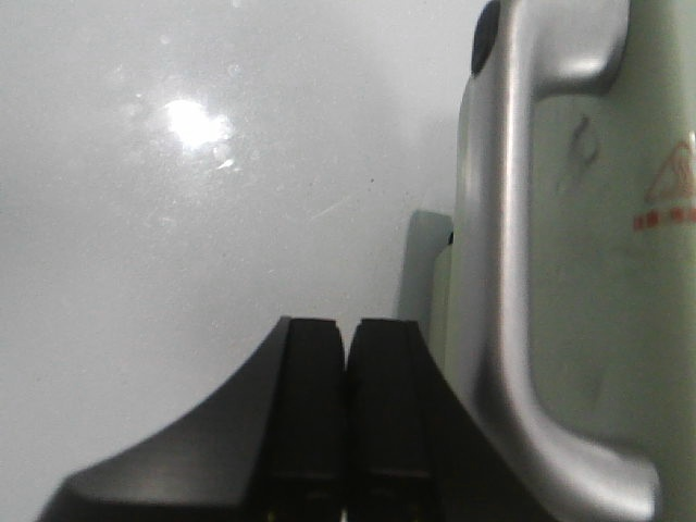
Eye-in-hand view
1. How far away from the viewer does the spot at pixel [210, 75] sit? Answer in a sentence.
The spot at pixel [210, 75] has a depth from the camera of 36.0 centimetres.
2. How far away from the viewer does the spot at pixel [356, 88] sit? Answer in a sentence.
The spot at pixel [356, 88] has a depth from the camera of 39.4 centimetres.
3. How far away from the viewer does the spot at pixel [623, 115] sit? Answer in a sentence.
The spot at pixel [623, 115] has a depth from the camera of 18.4 centimetres.
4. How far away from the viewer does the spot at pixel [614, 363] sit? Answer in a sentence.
The spot at pixel [614, 363] has a depth from the camera of 16.5 centimetres.
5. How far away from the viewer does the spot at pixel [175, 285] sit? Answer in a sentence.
The spot at pixel [175, 285] has a depth from the camera of 31.5 centimetres.
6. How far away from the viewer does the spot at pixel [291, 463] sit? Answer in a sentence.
The spot at pixel [291, 463] has a depth from the camera of 7.3 centimetres.
